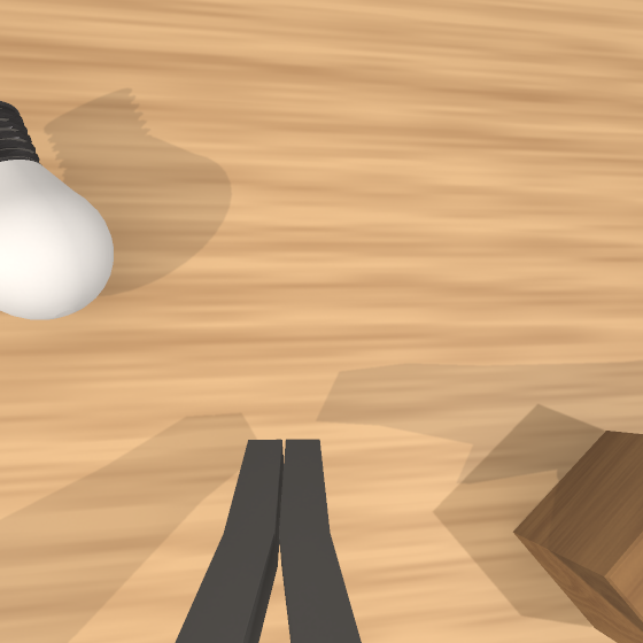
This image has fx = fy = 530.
Compared with the bulb at pixel (45, 234), the point at (218, 88) is farther from the lens by 1.8 inches.
As far as I can tell, the point at (172, 100) is 6.4 inches from the camera.
The camera sees the point at (6, 303) at a depth of 4.9 inches.
A straight line from the point at (84, 287) to the bulb at pixel (45, 234) would be 0.6 inches long.
